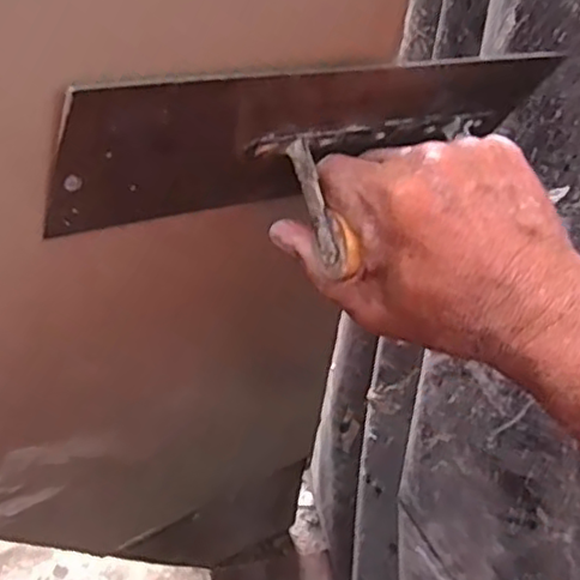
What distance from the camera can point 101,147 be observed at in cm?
26.9

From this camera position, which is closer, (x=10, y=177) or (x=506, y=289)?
(x=10, y=177)

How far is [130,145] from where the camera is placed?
0.278 m

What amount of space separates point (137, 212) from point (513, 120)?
0.357m

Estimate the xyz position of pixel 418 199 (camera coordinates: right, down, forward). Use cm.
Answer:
(5.1, -3.6, 28.1)

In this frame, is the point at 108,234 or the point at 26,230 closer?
the point at 26,230

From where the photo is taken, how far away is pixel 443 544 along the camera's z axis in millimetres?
1071

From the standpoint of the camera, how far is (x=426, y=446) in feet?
3.163

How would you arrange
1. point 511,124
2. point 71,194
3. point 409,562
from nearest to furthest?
1. point 71,194
2. point 511,124
3. point 409,562

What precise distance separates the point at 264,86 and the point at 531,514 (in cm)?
65.8

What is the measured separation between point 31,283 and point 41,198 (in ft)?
0.238

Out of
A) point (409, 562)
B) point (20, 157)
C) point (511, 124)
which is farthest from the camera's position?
point (409, 562)

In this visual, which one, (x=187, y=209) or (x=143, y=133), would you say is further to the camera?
(x=187, y=209)

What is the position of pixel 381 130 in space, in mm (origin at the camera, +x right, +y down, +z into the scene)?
(44, -77, 341)

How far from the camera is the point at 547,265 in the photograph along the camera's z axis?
0.297 meters

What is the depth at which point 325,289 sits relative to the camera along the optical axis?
13.03 inches

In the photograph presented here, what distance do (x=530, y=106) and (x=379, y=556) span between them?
1253mm

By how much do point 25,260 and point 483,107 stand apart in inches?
9.38

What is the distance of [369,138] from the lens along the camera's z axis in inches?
13.43

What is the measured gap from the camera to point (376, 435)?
1254 millimetres

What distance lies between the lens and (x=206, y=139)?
0.296 m

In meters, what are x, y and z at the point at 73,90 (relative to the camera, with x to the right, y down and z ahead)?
(-0.072, -0.067, 0.232)

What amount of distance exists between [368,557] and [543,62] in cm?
142.9
